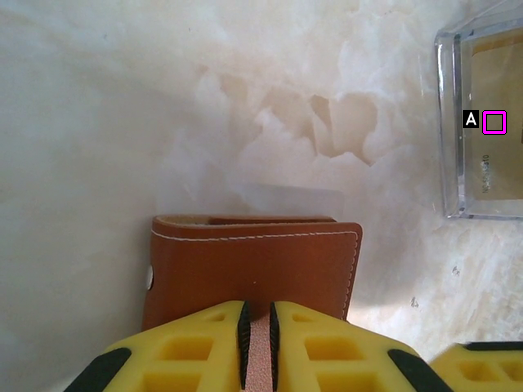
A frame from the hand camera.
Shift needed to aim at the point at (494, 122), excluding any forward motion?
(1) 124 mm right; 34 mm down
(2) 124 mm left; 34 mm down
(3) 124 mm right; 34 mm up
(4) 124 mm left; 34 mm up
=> (3)
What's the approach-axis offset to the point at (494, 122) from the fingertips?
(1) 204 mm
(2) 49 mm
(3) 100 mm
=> (3)
